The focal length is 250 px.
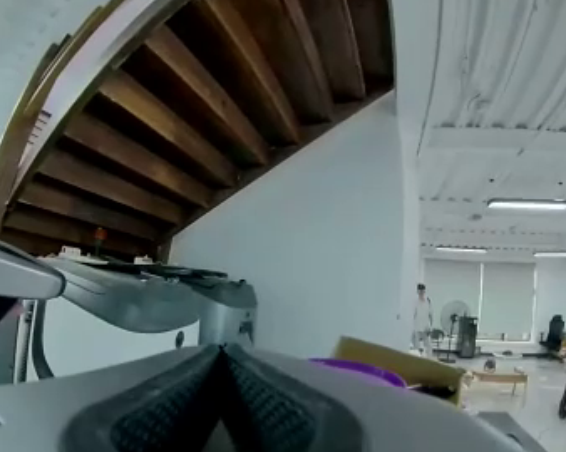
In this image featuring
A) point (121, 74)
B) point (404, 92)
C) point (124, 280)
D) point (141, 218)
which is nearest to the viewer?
point (124, 280)

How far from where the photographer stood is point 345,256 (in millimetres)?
1595

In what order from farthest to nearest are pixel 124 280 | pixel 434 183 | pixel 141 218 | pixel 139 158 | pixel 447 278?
pixel 447 278 → pixel 434 183 → pixel 141 218 → pixel 139 158 → pixel 124 280

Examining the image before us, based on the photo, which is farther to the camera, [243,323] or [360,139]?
[360,139]

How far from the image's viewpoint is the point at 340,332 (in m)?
1.518

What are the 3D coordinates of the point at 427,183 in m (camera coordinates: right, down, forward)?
(1.954, -0.555, 3.252)

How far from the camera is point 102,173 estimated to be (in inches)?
48.81

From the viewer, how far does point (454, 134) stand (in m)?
2.087

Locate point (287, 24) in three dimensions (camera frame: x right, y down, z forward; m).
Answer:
(0.055, -0.925, 0.988)

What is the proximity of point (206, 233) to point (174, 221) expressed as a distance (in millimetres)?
283

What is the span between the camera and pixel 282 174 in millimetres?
1790

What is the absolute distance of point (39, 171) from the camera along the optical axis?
0.888 m

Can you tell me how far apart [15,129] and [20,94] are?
242 mm

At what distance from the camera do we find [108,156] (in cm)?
106.7

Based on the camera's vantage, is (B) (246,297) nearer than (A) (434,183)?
Yes

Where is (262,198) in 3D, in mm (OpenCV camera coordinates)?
(-147, -199, 1798)

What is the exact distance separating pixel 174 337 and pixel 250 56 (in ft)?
3.960

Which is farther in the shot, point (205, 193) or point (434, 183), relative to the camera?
point (434, 183)

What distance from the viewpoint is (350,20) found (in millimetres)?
1086

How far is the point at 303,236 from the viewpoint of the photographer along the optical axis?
1.677 meters

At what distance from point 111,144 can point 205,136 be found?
0.569 m

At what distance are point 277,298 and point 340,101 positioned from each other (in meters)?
1.437

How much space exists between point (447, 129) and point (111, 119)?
2.634 meters
